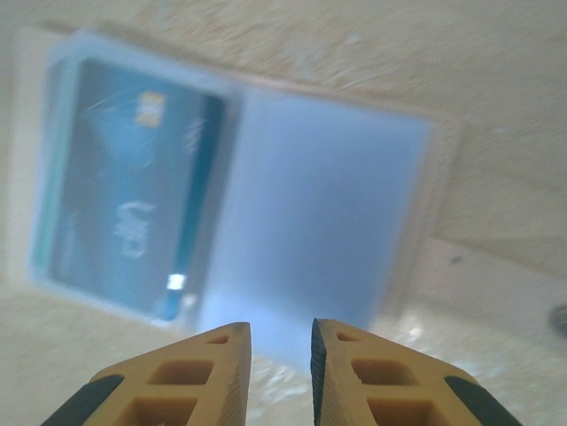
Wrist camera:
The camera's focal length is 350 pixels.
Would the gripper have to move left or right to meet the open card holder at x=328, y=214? right
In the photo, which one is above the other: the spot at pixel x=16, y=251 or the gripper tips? the spot at pixel x=16, y=251
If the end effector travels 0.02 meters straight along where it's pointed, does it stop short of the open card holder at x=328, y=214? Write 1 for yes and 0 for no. 1
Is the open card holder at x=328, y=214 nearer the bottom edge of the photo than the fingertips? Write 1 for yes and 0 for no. 0
